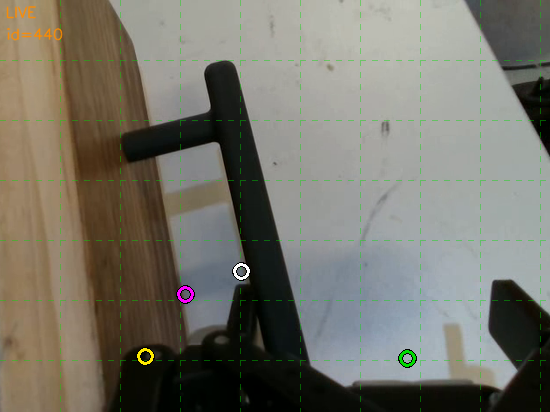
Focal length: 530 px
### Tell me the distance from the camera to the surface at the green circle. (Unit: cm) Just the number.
24.5

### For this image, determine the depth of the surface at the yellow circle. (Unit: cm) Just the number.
12.0

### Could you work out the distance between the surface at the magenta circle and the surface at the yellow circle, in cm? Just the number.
15.1

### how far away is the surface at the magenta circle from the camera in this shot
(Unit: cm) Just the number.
27.0

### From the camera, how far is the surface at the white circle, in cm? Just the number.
27.0

